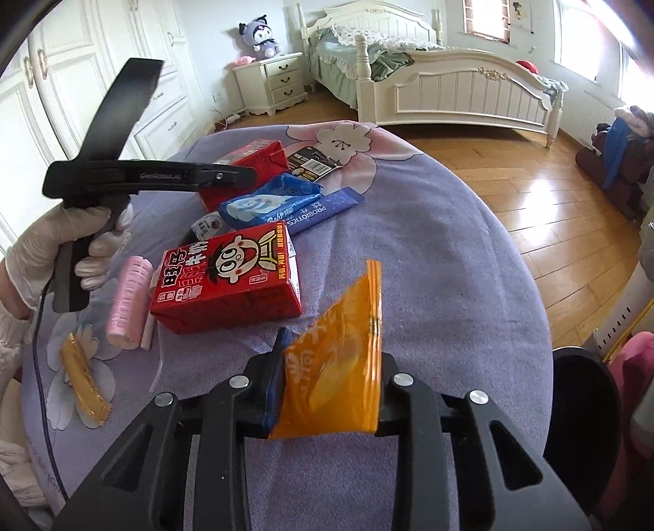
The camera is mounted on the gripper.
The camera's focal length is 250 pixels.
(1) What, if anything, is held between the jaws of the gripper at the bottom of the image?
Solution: The gripper is holding an orange wrapper.
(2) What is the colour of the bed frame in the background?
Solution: Creamy white
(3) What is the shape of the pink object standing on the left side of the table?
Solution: Cylindrical
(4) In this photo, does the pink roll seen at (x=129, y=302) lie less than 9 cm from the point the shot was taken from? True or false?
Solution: false
